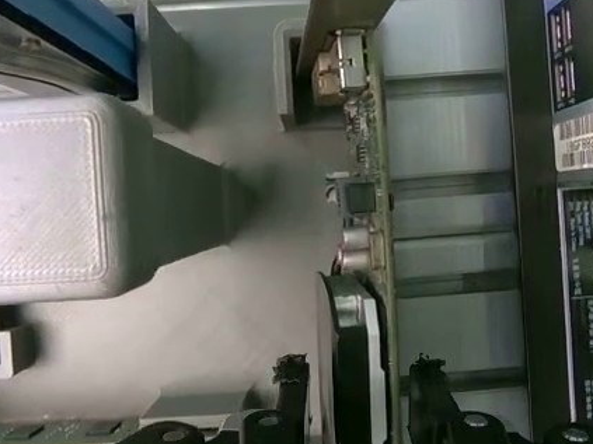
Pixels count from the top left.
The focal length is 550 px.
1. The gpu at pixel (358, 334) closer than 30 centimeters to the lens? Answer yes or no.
Yes
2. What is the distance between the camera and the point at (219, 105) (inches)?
8.5
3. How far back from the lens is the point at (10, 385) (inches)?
8.7
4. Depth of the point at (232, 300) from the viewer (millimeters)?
218
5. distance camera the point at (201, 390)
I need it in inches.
8.6
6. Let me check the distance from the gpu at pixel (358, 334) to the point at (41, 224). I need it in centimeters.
8.5
